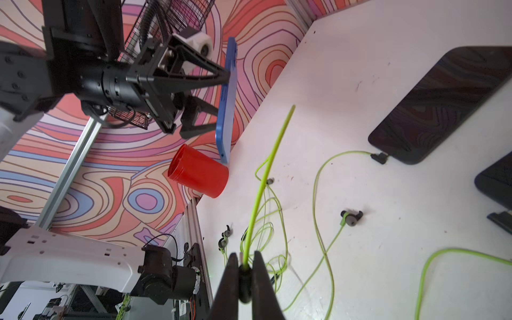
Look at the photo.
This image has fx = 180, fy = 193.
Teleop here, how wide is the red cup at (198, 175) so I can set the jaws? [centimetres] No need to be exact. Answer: Around 10 cm.
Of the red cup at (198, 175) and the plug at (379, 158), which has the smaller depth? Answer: The plug.
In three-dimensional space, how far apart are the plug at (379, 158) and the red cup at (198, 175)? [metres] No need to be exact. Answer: Around 0.42 m.
